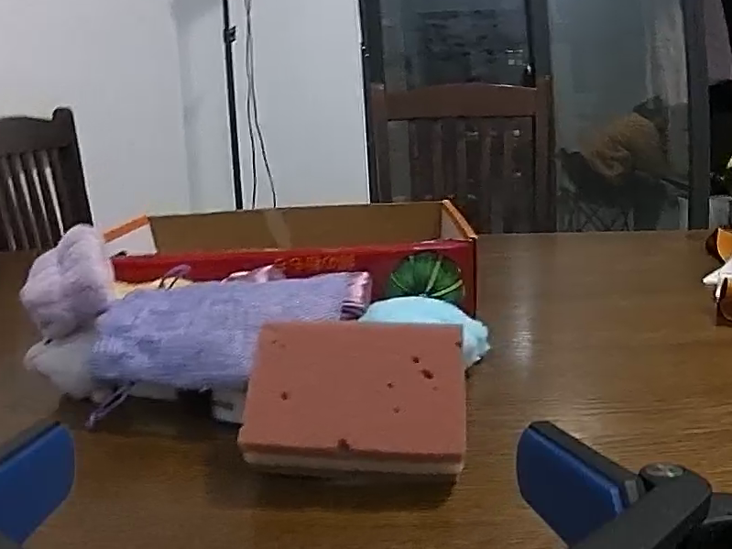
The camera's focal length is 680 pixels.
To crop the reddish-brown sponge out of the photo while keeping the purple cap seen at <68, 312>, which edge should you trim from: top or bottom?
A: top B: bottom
B
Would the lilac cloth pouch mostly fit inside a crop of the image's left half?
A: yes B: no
A
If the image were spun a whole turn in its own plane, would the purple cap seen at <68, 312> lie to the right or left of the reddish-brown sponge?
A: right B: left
B
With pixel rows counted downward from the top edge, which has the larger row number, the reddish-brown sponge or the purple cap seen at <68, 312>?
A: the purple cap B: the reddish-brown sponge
B
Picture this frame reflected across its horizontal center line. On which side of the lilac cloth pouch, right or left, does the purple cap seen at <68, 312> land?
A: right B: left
B
